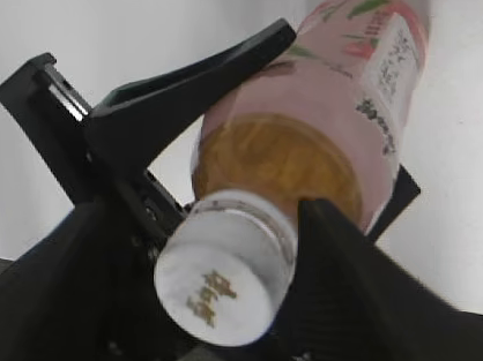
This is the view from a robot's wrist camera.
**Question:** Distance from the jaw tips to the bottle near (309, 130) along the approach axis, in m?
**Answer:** 0.046 metres

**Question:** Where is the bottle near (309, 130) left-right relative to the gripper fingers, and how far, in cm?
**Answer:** Right by 3.2 centimetres

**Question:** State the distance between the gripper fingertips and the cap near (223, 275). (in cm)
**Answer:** 1.4 centimetres

